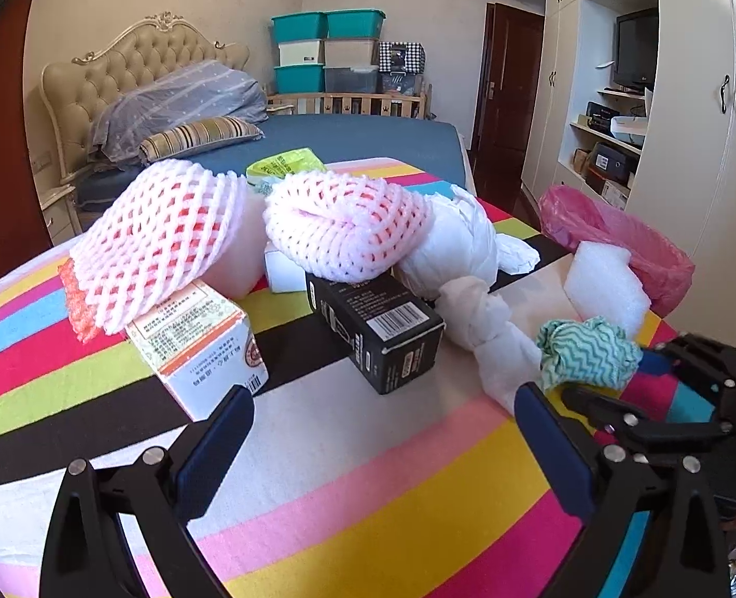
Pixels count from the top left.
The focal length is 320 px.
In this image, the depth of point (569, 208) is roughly 15.6 inches.
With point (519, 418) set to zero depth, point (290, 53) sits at 99.2 inches.
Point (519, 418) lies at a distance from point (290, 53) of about 149.2 inches.
